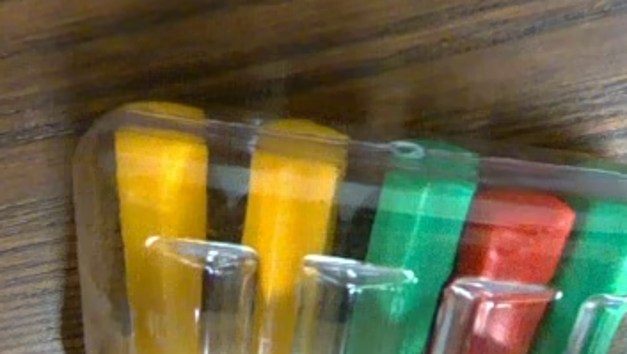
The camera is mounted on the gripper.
Question: How far away from the viewer does the surface at 82,162 sit? Roughly is fine.
Answer: 3 inches

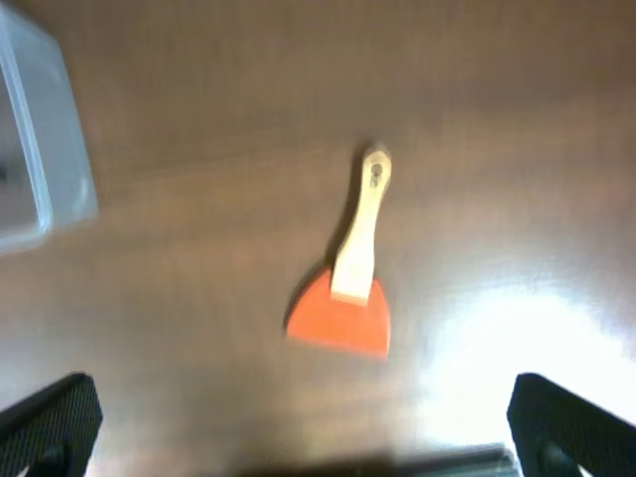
Question: How far away from the viewer does the surface at 472,37 sit? Roughly is fine.
Answer: 15 inches

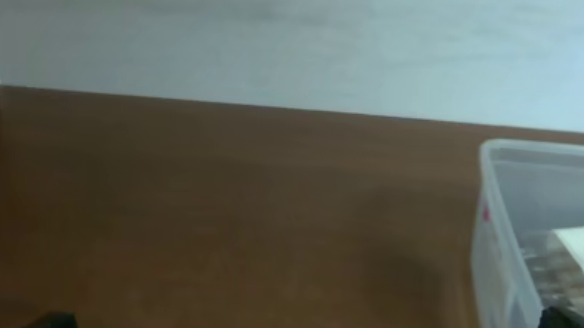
Question: How far away from the viewer does the surface at 203,62 sit? Roughly is fine.
Answer: 25 inches

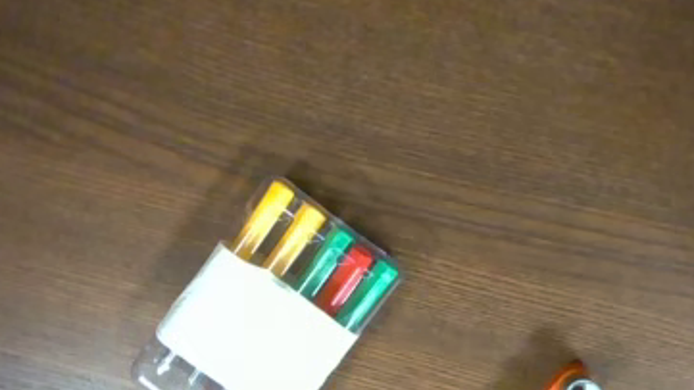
Question: How far away from the viewer does the surface at 666,16 sit? Roughly is fine.
Answer: 10 inches

